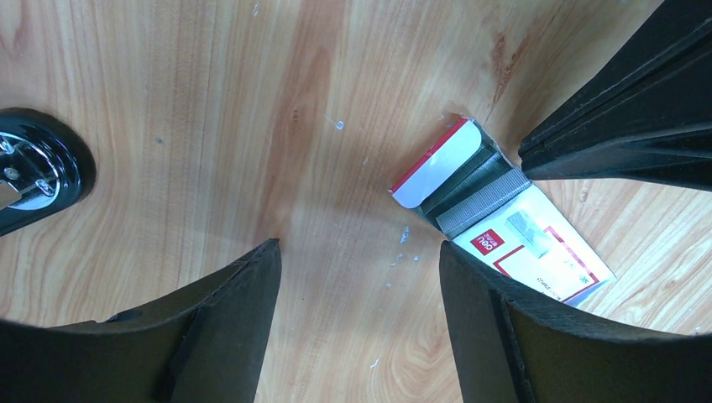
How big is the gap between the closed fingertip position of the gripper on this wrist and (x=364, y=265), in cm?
1.4

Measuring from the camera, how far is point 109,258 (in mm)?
150

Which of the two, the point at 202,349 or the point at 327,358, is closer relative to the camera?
the point at 202,349

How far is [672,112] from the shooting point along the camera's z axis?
7.7 centimetres

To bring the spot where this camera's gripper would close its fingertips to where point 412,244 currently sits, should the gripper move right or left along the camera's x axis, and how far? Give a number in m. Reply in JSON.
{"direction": "right", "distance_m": 0.023}

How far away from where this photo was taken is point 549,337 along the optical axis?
64mm

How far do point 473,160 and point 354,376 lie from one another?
0.130 meters

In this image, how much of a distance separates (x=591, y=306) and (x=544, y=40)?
5.20 inches

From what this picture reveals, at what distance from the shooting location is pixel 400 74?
0.124 meters

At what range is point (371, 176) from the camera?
14.1cm

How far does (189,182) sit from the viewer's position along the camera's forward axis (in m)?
0.137

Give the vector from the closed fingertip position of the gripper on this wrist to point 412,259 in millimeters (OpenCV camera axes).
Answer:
(23, 7, 10)

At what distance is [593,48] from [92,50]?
16.6 centimetres

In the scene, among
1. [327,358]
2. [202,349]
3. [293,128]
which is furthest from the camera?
[327,358]

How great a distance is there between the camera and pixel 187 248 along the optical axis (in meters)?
0.150

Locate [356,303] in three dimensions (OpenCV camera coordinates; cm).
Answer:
(-0.3, 4.6, 16.9)

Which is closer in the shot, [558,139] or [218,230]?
[558,139]

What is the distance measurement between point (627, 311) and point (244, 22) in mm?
216

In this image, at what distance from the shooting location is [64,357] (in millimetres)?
44

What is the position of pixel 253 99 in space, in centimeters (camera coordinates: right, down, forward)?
(-3.7, -3.6, 12.5)

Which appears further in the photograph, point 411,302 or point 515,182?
point 411,302

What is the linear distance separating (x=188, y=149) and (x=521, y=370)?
124 mm

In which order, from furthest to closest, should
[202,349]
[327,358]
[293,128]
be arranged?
[327,358]
[293,128]
[202,349]

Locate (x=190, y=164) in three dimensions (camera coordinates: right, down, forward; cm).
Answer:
(-6.4, -1.5, 13.4)

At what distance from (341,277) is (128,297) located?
0.311 ft

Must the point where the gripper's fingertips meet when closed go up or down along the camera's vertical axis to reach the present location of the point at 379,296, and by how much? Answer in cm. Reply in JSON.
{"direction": "down", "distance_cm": 2.5}

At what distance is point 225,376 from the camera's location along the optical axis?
0.088 metres
